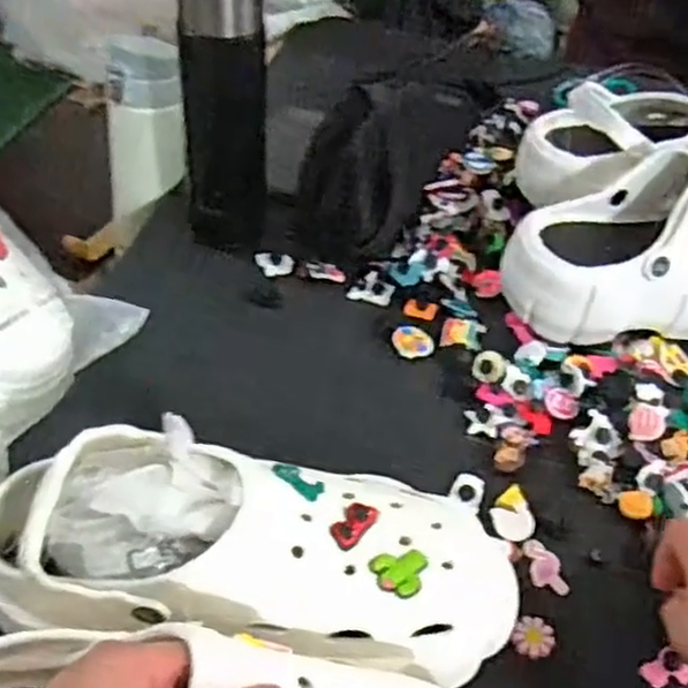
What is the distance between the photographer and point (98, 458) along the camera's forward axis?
0.41m

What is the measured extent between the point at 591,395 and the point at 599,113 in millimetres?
233

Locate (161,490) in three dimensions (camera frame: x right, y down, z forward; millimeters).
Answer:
(-85, 69, 388)

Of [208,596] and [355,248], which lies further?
[355,248]

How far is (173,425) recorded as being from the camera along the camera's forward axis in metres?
0.40

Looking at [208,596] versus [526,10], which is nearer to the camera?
[208,596]

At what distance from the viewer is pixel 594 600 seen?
47.2 cm

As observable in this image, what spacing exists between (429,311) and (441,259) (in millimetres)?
62

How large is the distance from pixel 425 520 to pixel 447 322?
0.24 m

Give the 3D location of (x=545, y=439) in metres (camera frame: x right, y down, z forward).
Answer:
(0.137, 0.065, 0.551)

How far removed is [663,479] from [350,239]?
307 mm

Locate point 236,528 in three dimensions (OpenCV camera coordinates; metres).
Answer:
(-0.050, 0.086, 0.383)

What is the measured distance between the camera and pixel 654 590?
0.46 m

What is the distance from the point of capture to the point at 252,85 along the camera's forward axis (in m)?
0.62

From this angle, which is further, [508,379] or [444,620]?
[508,379]

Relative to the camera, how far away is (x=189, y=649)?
12.41 inches

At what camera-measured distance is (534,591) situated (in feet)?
1.57

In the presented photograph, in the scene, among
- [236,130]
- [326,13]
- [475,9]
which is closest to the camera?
[236,130]

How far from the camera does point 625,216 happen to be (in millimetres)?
630

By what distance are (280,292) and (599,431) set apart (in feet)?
0.88

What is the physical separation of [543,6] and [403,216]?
1988 millimetres

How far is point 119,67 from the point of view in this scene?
26.78 inches

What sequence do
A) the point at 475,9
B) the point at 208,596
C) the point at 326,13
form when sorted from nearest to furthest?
the point at 208,596 → the point at 326,13 → the point at 475,9
